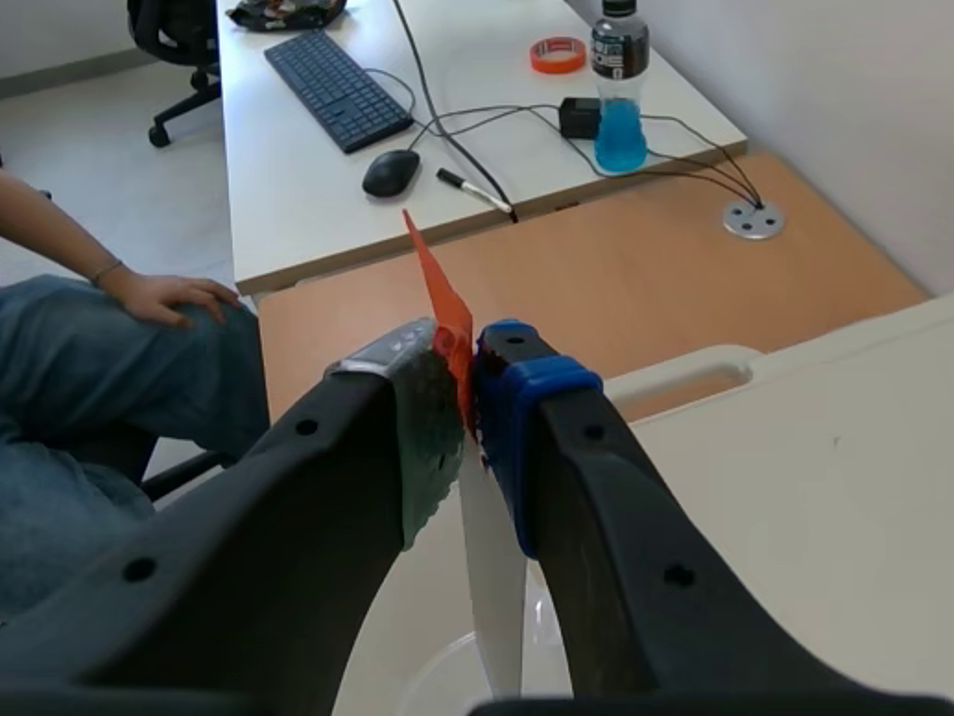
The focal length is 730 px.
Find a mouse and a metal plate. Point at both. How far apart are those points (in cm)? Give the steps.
Mouse: at (390, 176), depth ≈ 94.4 cm
Metal plate: at (746, 222), depth ≈ 86.6 cm
Gap across the image ≈ 44.9 cm
Depth gap = 94.4 − 86.6 = 7.8 cm
Total distance = √(gap across the image² + depth gap²) = √(44.9² + 7.8²) = 45.6 cm
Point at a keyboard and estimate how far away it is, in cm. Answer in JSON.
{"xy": [340, 95], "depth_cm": 111.8}
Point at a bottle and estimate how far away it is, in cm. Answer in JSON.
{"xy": [619, 34], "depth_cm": 80.9}
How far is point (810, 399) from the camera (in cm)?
42.4
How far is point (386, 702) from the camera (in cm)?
33.1
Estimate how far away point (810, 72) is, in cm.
83.9
